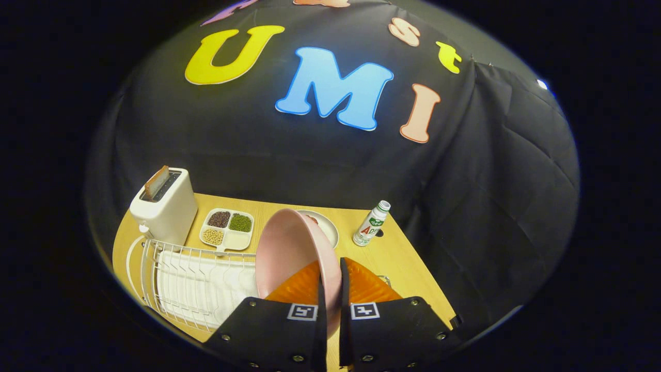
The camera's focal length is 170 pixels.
In terms of distance to the camera, between the spot at (392, 191) and the bottle at (371, 223) the larger belongs to the spot at (392, 191).
Seen from the camera, the spot at (410, 271) lies at a depth of forty-nine centimetres.
Depth comparison of the spot at (192, 229) and the spot at (387, 104): the farther is the spot at (387, 104).
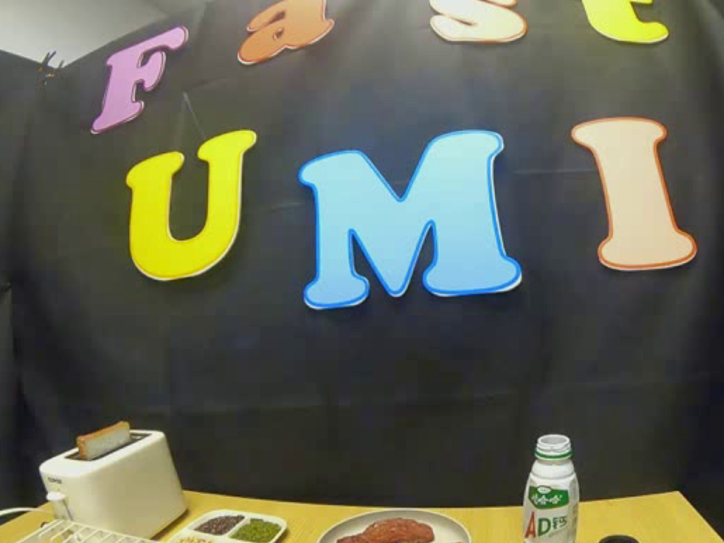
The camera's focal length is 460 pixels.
Seen from the camera, the spot at (461, 528) lies at a depth of forty-nine centimetres.
Depth comparison of the spot at (236, 300) and the spot at (530, 286): the farther is the spot at (236, 300).
